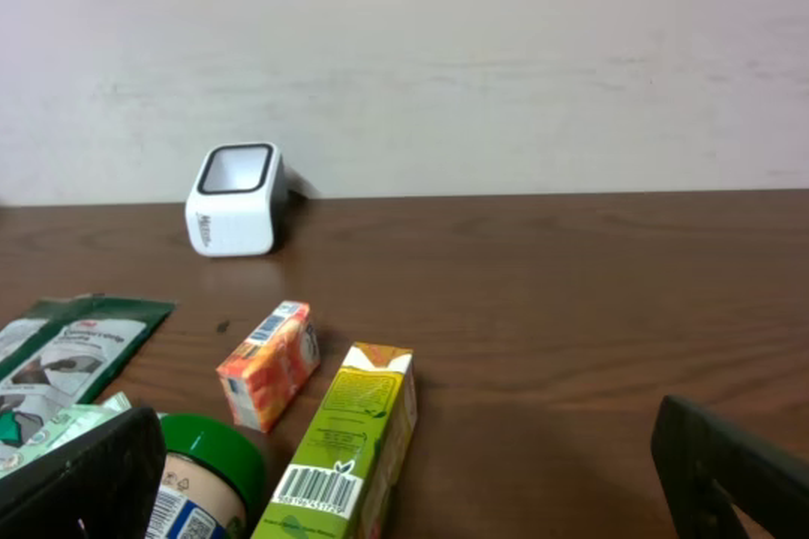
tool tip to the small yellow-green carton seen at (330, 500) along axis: 7.1cm
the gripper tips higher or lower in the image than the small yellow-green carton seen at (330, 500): higher
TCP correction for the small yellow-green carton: left 2.9cm; down 10.1cm
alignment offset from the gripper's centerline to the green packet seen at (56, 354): left 26.0cm; down 13.9cm
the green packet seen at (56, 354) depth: 36.3cm
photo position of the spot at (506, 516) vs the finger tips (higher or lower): lower
